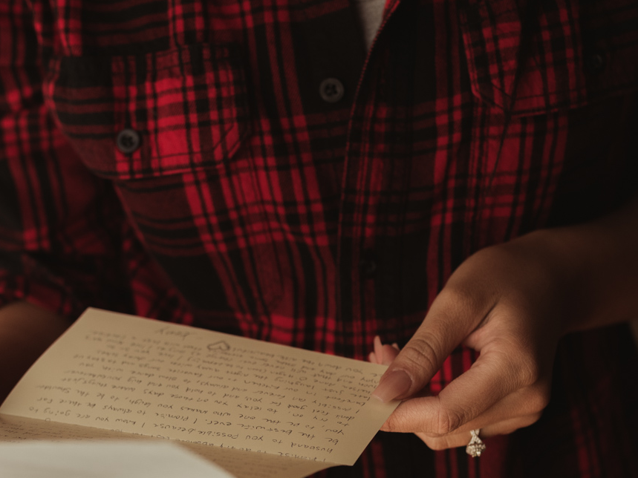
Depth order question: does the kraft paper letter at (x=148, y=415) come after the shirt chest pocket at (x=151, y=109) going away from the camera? no
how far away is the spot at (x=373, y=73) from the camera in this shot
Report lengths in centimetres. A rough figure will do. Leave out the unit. 49
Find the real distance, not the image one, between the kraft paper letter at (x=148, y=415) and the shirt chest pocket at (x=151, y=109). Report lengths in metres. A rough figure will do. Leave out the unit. 0.18
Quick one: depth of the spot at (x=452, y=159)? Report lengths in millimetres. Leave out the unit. 507
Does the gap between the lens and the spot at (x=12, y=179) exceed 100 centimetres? no
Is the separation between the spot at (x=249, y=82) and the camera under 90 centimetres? yes
